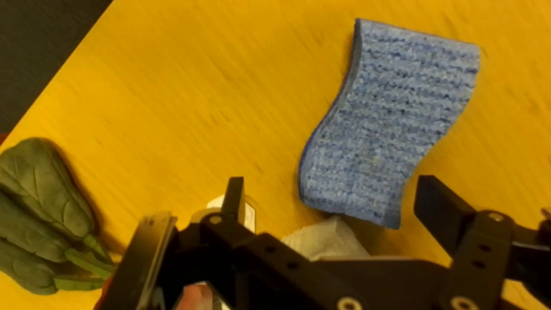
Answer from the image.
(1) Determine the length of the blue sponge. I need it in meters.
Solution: 0.107
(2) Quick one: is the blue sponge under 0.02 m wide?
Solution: no
